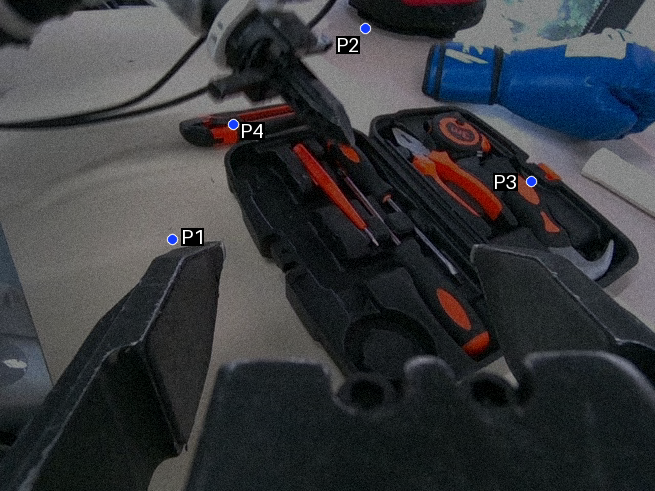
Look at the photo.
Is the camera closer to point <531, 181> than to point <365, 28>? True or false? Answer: True.
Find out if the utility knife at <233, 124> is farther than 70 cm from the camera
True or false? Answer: False.
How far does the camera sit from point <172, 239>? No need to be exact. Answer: Relative to the camera, point <172, 239> sits at a depth of 27 cm.
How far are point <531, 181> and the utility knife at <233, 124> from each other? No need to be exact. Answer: Going straight from point <531, 181> to the utility knife at <233, 124> covers 28 cm.
